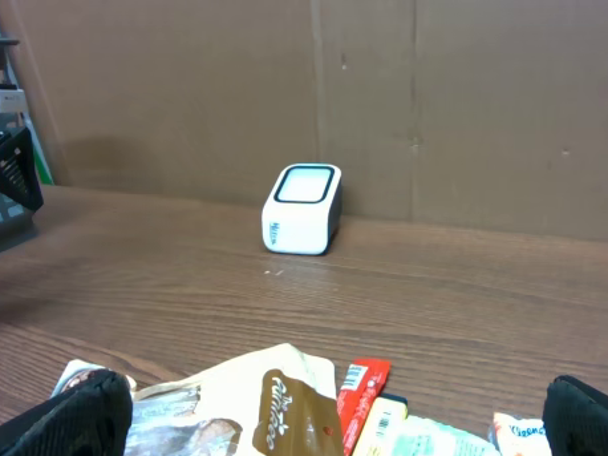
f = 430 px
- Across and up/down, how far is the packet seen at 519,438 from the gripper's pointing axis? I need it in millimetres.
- right: 111 mm, down: 153 mm
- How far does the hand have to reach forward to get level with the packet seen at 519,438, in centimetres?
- 12.0 cm
